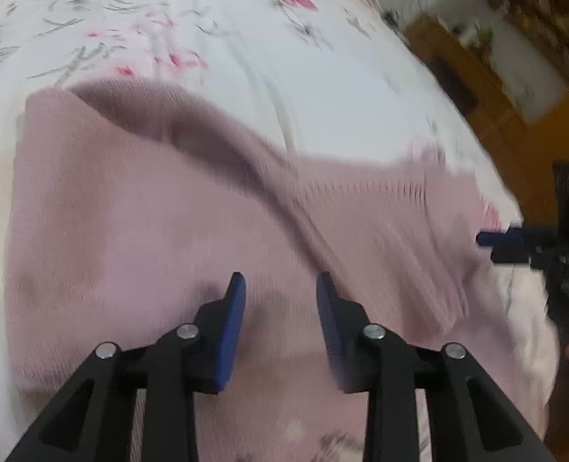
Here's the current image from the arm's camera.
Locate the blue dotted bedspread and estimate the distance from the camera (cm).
The camera can't see the blue dotted bedspread from here.
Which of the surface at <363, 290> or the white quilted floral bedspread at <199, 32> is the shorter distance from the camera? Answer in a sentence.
Between the surface at <363, 290> and the white quilted floral bedspread at <199, 32>, the lens is nearest to the surface at <363, 290>.
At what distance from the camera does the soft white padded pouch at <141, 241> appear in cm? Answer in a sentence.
I can't find the soft white padded pouch in this picture.
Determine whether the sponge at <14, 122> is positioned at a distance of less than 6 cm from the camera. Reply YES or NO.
I can't see the sponge here.
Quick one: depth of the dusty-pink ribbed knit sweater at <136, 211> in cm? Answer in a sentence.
The z-distance from the camera to the dusty-pink ribbed knit sweater at <136, 211> is 12.5 cm.
